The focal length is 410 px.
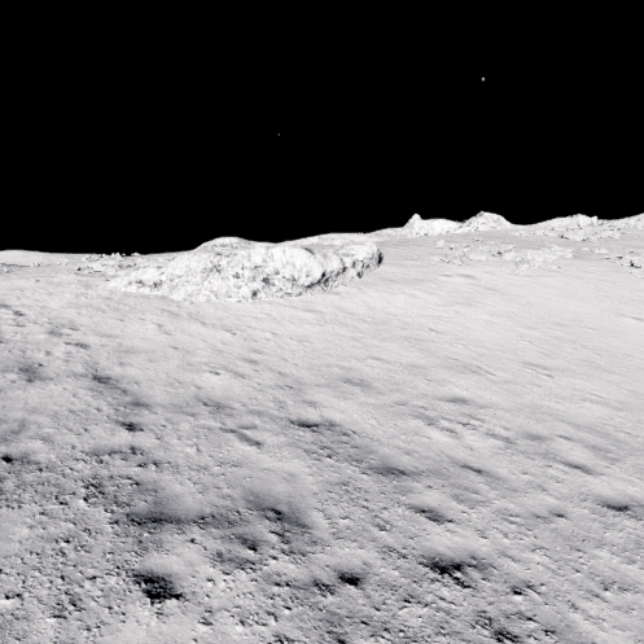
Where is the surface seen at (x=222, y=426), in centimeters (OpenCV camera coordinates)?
(-212, 218, 888)

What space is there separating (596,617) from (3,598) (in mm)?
6771

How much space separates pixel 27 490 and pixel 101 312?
12.6m

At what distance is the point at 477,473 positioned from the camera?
27.3ft

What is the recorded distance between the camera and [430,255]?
1098 inches

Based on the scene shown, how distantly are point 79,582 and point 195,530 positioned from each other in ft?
4.70

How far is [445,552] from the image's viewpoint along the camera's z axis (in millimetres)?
6143

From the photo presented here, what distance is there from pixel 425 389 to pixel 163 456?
7.25 meters

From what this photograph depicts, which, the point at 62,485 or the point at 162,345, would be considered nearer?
the point at 62,485

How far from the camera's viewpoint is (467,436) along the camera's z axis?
9.72m

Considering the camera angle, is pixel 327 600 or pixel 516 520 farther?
pixel 516 520

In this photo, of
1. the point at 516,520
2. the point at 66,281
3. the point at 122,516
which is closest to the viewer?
the point at 122,516

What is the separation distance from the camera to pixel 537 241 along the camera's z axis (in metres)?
32.9

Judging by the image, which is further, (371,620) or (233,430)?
(233,430)

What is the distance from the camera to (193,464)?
24.4 ft

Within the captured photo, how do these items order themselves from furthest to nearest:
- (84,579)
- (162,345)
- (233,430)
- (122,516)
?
(162,345)
(233,430)
(122,516)
(84,579)

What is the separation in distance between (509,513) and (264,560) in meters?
4.18

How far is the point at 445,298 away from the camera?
20.7 meters

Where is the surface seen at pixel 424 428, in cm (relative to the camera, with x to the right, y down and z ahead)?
(233, 240, 986)

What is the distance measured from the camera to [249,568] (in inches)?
210

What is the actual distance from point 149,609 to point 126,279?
64.2ft

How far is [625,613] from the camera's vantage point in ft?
18.4

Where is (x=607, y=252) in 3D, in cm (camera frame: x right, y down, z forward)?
(1929, -484, 2858)
